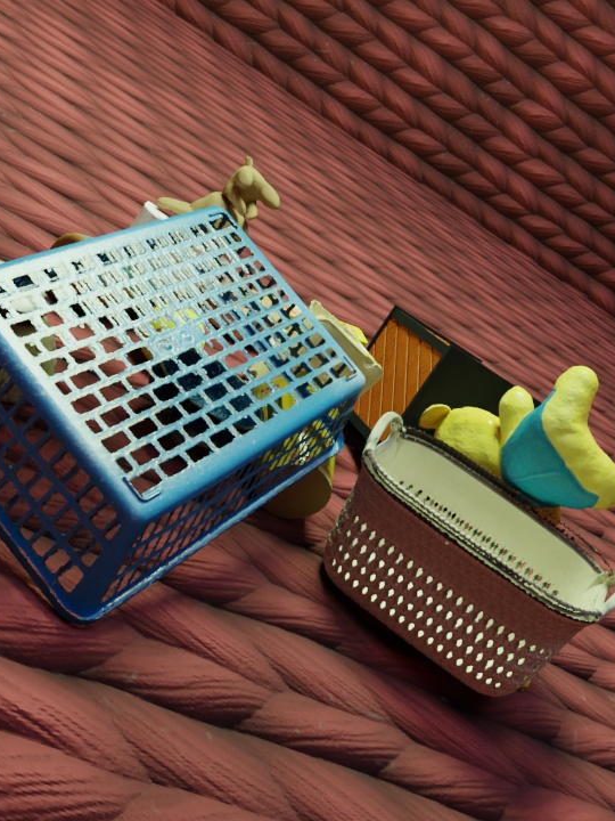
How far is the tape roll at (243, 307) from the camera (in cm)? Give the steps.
Edges: (197, 310), (289, 298)
Real size ≈ 11.0 cm
Size in pixels = sqrt((289 - 197)^2 + (310 - 298)^2) = 93 px
Focal length ≈ 1050 px
Depth = focal length * real size / size in pixels = 1050 * 11.0 / 93 = 124.2 cm
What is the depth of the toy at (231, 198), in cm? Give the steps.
Edges: (157, 208), (253, 161)
Real size ≈ 12.7 cm
Size in pixels = sqrt((253 - 157)^2 + (208 - 161)^2) = 107 px
Depth = focal length * real size / size in pixels = 1050 * 12.7 / 107 = 124.6 cm
